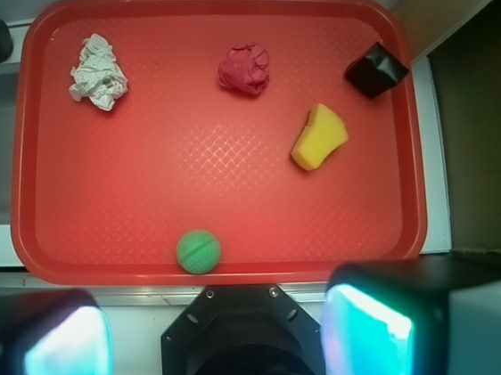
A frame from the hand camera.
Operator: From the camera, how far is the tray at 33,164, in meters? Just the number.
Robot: 0.289
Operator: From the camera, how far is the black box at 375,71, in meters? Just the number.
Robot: 0.265
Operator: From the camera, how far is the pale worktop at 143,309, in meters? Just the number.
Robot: 0.282
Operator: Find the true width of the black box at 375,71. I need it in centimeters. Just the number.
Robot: 4.6
